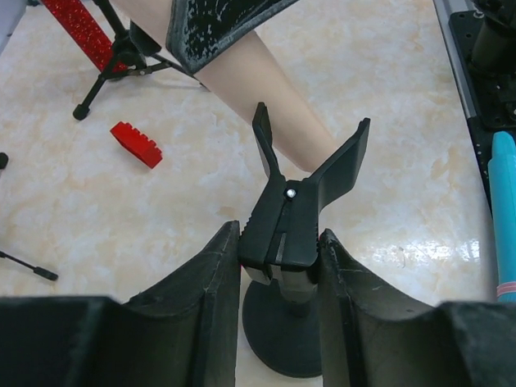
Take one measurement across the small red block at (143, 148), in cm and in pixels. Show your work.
Real span ≈ 6.9 cm
Opposite edges: (116, 125), (159, 161)
Span in pixels = √((159 - 116)² + (161 - 125)²) = 56 px
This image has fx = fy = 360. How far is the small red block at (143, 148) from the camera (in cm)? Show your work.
Distance = focal length · real span / span in pixels = 360 · 6.9 / 56 = 44.4 cm
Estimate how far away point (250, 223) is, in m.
0.131
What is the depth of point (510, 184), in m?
0.336
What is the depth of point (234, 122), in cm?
45.7
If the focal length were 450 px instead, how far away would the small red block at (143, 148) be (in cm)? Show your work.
Distance = focal length · real span / span in pixels = 450 · 6.9 / 56 = 55.4 cm
